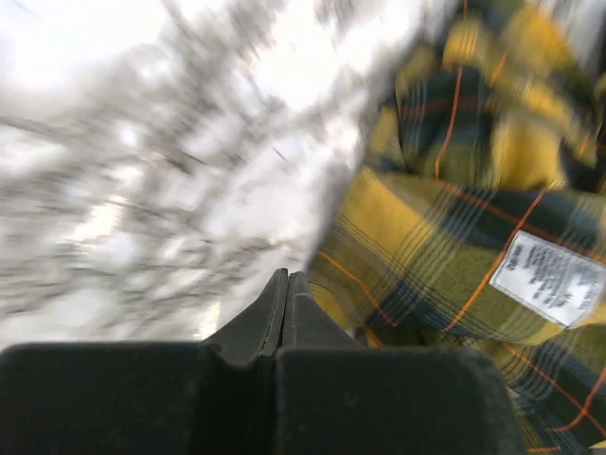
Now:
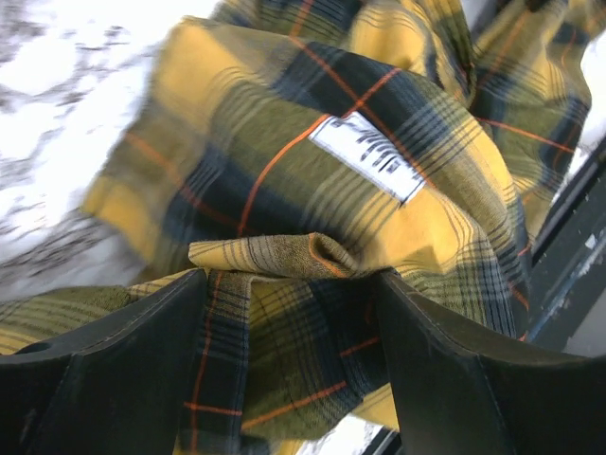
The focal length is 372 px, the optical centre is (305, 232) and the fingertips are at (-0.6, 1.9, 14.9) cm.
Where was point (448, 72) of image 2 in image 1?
[575, 128]
